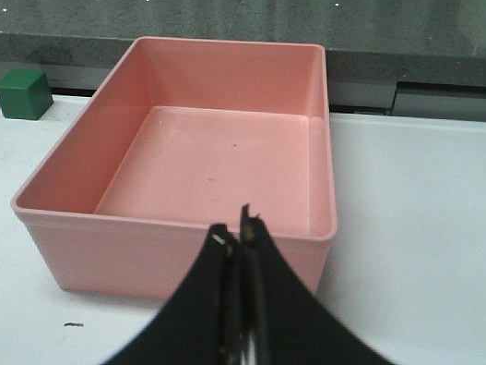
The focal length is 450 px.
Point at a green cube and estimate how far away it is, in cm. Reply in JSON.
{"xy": [22, 91], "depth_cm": 58.4}
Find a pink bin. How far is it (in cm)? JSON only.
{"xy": [198, 128], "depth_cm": 58.1}
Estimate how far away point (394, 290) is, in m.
0.389
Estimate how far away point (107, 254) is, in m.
0.348
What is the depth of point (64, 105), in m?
0.639
